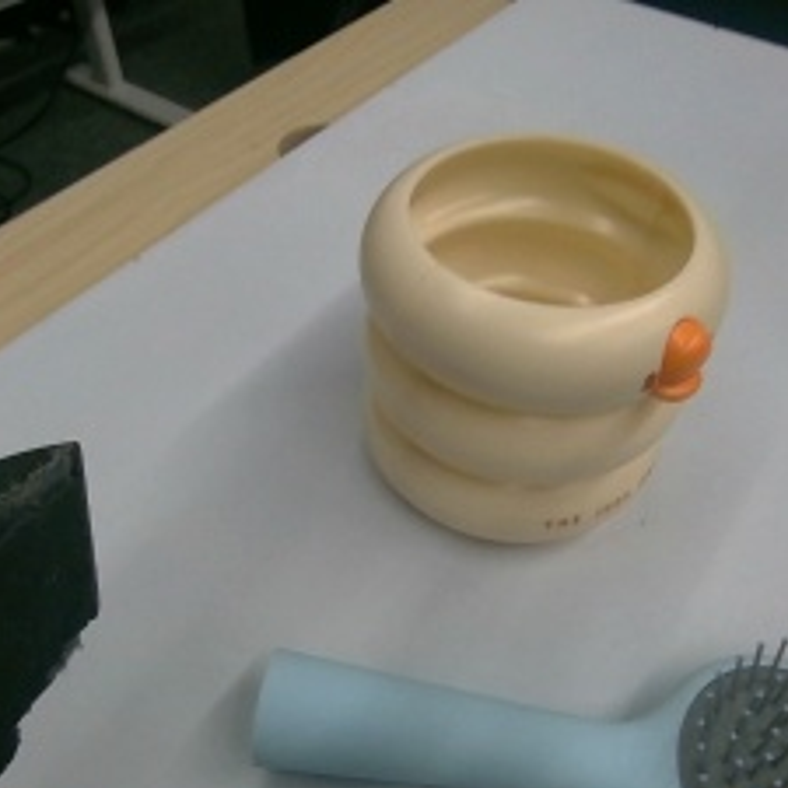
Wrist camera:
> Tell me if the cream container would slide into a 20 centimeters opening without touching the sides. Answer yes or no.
Yes.
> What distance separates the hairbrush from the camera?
19.0 centimeters.
